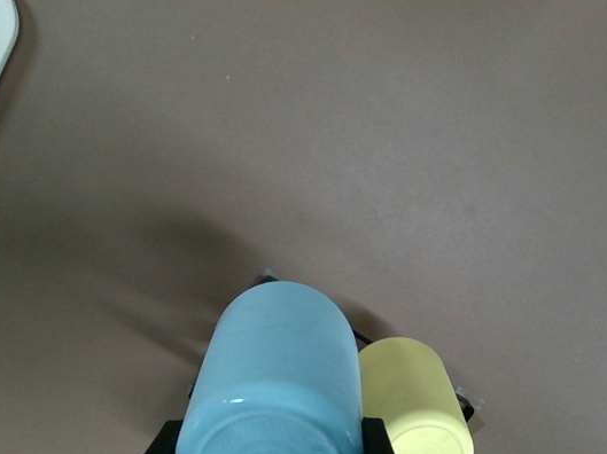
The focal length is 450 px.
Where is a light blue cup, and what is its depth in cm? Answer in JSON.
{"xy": [270, 446], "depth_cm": 12.5}
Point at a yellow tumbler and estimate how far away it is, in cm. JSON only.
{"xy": [405, 381], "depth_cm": 27.4}
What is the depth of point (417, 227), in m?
0.38
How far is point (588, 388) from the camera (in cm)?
41.5
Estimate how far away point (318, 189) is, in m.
0.37
